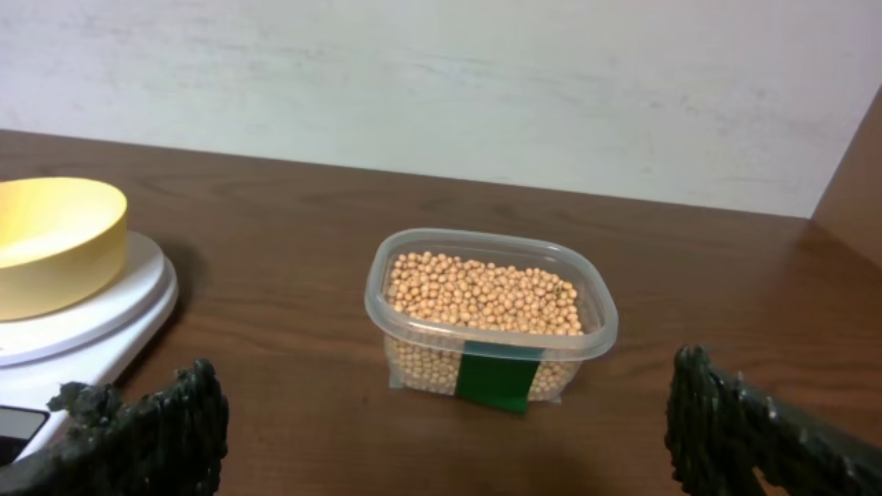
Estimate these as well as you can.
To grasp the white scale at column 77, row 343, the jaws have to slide left.
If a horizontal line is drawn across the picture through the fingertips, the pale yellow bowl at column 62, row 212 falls above it.
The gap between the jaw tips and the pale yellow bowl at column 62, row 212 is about 361 mm.
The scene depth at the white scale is 265 mm.
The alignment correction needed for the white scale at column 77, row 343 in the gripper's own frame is 216 mm to the left and 92 mm down.
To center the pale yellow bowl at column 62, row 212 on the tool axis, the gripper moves 275 mm to the left and 41 mm down.
